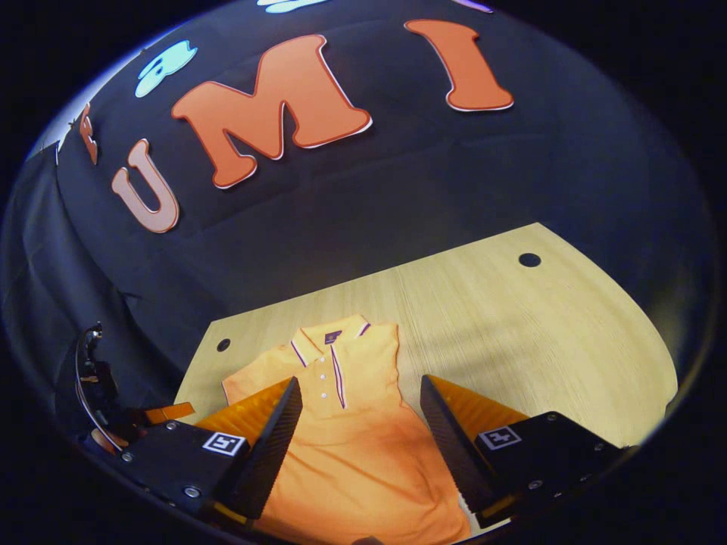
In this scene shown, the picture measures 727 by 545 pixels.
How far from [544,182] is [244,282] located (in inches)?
35.00

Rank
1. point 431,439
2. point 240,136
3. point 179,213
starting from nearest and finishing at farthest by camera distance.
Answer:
1. point 431,439
2. point 240,136
3. point 179,213

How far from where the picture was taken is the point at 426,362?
360 mm

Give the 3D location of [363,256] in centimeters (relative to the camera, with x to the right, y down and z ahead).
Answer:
(0.1, -4.6, 60.0)

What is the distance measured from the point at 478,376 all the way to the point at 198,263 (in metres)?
0.743

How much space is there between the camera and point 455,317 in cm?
42.1

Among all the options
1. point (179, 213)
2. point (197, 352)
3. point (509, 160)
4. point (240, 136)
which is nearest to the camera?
point (240, 136)

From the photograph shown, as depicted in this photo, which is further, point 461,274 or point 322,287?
point 322,287

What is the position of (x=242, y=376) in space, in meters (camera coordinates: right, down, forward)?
(-0.265, 0.260, 0.440)

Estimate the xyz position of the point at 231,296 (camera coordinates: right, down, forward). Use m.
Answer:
(-0.410, 0.082, 0.669)

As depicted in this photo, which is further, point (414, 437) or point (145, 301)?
point (145, 301)

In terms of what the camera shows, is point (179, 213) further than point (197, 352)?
No

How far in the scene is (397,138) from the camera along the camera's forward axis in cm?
40.7

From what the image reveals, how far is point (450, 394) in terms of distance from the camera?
11.0 cm

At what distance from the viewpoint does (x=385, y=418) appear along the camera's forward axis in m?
0.288

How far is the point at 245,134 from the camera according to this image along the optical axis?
37.3 centimetres

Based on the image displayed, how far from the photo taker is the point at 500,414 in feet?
0.267

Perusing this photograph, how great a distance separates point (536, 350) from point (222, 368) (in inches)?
26.32

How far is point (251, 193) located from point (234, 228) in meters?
0.115

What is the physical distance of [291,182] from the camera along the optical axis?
1.508 ft

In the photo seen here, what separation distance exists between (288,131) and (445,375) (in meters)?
0.566

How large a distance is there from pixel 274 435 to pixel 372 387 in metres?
0.292

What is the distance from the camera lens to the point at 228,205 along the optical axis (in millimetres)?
481
